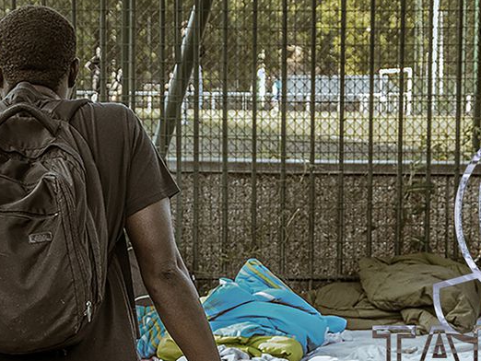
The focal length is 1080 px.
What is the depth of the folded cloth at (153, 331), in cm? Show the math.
Edge pixels: (150, 305), (151, 357)
Real span ≈ 24.6 cm
Apparent span = √((151 - 150)² + (357 - 305)²) = 52 px
Distance = focal length · real span / apparent span = 1080 · 24.6 / 52 = 510.9 cm
